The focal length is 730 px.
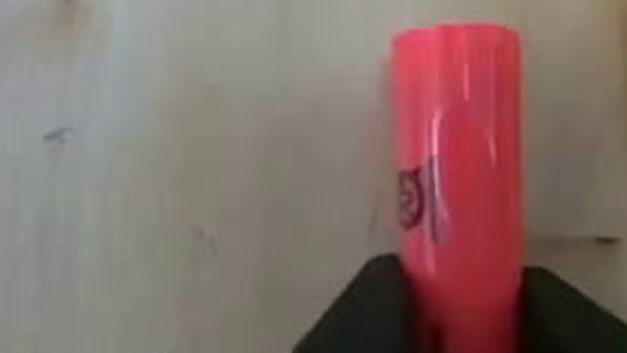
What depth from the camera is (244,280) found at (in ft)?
0.359

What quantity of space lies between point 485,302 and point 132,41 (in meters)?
0.063

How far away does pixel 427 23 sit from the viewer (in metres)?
0.109

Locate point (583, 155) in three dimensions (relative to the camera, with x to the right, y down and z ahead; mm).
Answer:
(42, -3, 109)

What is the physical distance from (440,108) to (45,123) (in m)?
0.058

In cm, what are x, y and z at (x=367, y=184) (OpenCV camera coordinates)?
(0.8, 0.1, 10.9)

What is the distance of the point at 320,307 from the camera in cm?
10.9

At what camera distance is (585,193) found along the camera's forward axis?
109 millimetres

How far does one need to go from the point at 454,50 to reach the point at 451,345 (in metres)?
0.037

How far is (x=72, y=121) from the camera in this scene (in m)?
0.110

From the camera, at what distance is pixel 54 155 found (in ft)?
0.362

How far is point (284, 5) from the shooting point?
110mm

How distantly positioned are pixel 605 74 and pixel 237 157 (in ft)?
0.192

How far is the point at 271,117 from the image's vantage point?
4.32 inches
